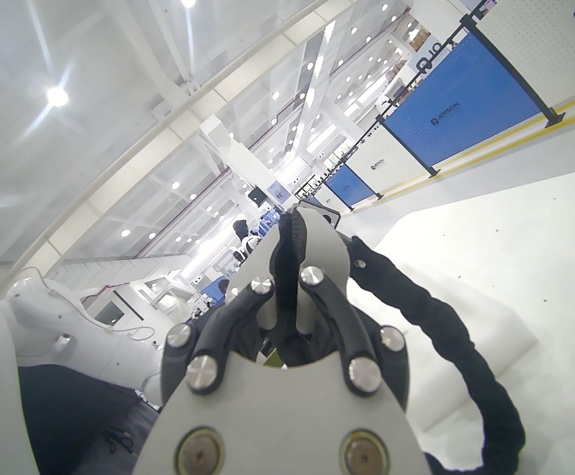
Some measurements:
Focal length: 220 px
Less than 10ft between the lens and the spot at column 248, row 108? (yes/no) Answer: No
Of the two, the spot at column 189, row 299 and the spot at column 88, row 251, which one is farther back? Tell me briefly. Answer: Looks like the spot at column 189, row 299.
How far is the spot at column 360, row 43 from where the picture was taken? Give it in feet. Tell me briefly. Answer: 19.9ft, roughly.
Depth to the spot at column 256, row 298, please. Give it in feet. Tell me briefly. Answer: Around 0.3ft.
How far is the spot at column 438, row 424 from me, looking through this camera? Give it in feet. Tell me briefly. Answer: Approximately 0.7ft.
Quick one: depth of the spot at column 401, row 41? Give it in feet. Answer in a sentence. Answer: The camera is 19.3ft from the spot at column 401, row 41.
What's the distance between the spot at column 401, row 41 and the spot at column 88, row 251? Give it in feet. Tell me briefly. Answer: Around 32.9ft.
